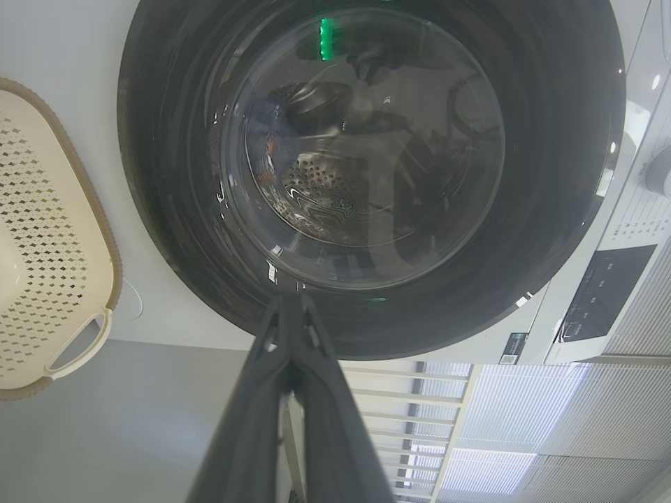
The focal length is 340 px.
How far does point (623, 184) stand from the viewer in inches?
13.73

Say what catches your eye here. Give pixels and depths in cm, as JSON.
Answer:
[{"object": "door", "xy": [553, 209], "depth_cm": 32.8}]

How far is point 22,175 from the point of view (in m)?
0.349

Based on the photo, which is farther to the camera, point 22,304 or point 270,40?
point 22,304

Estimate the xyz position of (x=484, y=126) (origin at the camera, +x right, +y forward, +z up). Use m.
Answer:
(0.140, 0.333, 0.117)

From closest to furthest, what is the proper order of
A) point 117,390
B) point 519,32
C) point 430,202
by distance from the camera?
point 519,32
point 430,202
point 117,390

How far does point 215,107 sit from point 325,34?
0.122 m

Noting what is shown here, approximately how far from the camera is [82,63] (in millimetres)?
305

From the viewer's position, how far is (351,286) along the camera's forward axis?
0.412m

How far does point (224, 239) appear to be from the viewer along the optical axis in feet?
1.226

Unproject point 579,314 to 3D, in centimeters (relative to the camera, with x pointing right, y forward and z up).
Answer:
(29.9, 44.5, -7.7)

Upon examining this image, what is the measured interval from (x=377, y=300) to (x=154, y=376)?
576 millimetres

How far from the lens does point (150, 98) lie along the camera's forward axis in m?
0.291

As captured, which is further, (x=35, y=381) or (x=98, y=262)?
(x=98, y=262)

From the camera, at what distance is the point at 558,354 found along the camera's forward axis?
19.13 inches

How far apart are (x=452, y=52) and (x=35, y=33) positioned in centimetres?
39.8

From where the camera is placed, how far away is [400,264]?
403 mm

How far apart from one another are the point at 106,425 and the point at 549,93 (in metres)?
0.768
